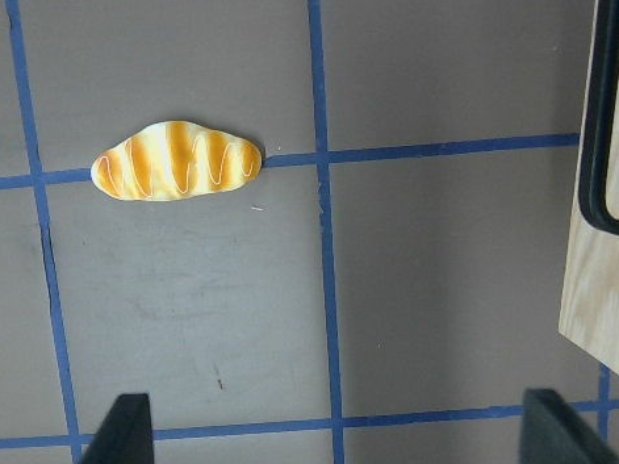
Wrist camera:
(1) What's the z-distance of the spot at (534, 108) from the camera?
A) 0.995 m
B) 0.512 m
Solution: B
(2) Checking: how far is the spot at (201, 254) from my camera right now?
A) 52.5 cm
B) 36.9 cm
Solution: A
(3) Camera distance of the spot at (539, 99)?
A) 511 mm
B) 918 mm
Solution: A
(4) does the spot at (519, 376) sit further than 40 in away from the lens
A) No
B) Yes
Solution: A
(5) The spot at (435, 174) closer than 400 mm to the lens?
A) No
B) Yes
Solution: A
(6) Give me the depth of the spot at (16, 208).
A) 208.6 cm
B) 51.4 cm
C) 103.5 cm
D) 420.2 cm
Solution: B
